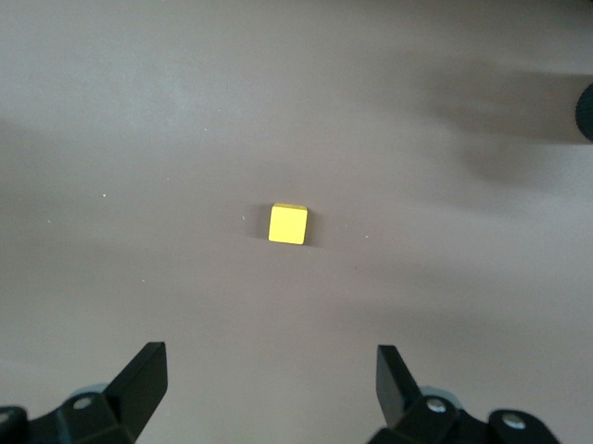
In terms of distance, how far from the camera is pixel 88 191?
55.9 centimetres

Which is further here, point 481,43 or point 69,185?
point 69,185

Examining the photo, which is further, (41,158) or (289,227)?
(41,158)

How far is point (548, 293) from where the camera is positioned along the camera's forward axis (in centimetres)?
55.8

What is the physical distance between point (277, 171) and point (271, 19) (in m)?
0.216

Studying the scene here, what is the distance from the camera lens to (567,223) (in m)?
0.539

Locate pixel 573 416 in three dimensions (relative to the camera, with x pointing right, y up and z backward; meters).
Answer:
(0.455, -0.321, -0.591)

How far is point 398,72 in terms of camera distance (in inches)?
20.19

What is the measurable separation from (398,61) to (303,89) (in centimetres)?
14.2

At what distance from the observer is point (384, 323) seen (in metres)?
0.577

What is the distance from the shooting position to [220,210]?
55.6cm

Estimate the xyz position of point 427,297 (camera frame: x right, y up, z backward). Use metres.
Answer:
(0.204, -0.117, -0.567)

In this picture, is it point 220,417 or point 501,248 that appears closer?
point 501,248

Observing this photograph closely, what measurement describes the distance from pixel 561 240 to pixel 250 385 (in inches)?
21.58

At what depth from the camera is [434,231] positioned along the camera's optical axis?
54.9 cm

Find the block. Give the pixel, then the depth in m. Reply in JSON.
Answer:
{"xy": [288, 224], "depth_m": 0.504}

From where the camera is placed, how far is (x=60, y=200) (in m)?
0.564

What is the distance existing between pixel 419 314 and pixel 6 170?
27.24 inches
